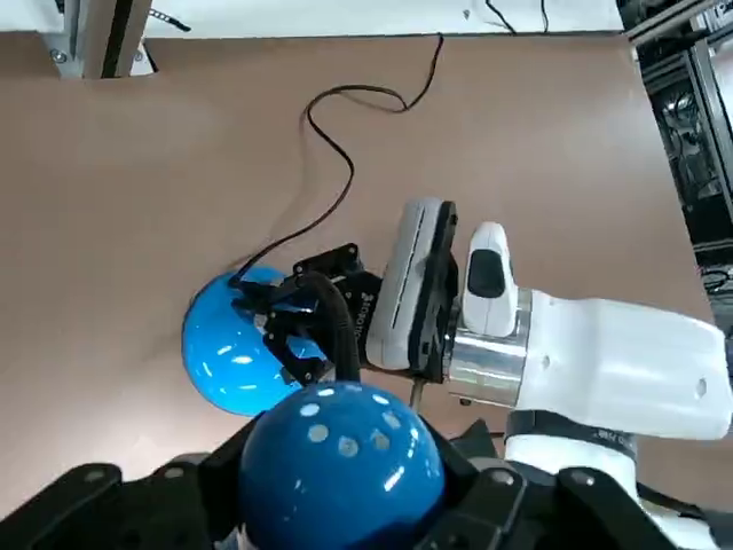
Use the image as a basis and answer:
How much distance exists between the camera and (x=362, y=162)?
1.787 ft

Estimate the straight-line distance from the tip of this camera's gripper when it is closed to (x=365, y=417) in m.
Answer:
0.053

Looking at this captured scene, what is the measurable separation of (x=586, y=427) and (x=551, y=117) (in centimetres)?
68.5

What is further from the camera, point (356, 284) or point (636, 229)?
point (636, 229)

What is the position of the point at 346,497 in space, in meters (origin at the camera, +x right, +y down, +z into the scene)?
(-0.005, 0.046, 0.094)

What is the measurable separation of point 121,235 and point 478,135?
0.528 metres

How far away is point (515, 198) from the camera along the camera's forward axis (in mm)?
724

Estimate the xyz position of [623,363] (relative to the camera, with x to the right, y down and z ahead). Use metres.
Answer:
(0.157, 0.051, 0.272)

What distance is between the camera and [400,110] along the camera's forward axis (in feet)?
1.959

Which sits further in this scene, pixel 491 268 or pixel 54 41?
pixel 54 41

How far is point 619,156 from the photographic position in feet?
3.218

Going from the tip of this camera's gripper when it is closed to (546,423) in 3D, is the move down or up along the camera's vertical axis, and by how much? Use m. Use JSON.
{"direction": "down", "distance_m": 0.056}

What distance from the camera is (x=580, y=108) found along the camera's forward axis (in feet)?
2.974

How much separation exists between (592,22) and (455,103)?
2.027ft

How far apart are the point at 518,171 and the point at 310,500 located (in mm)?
734

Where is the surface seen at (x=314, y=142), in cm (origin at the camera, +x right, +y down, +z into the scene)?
(-6.2, -15.8, 50.7)

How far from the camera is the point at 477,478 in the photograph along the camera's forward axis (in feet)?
0.326

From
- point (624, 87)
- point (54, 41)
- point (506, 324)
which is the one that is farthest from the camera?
point (624, 87)

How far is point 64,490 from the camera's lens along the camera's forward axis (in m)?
0.093

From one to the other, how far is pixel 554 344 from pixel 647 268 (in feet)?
2.826

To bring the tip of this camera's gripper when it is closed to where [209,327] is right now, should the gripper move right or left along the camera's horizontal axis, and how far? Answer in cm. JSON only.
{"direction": "left", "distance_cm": 13.4}

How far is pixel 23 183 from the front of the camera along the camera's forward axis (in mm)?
340

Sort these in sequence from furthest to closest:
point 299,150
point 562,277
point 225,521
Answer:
1. point 562,277
2. point 299,150
3. point 225,521

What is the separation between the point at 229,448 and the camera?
11.6 cm

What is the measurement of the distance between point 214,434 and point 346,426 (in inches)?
13.20

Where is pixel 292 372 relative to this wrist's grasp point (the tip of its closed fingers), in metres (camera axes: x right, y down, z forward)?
(-0.051, 0.021, 0.191)
